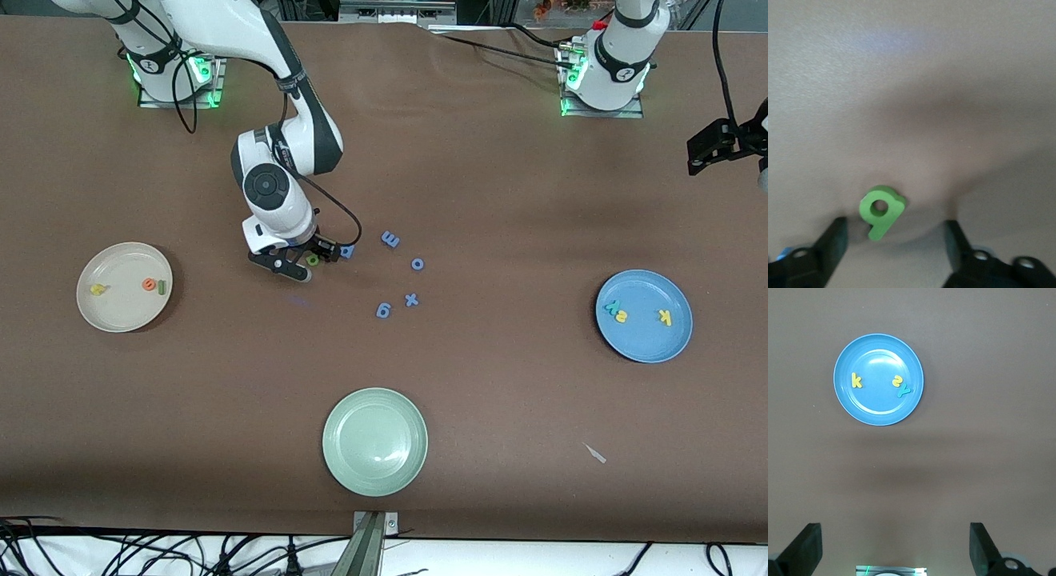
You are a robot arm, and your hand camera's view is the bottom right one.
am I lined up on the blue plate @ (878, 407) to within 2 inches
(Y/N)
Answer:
N
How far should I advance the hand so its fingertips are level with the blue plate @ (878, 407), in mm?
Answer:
423 millimeters
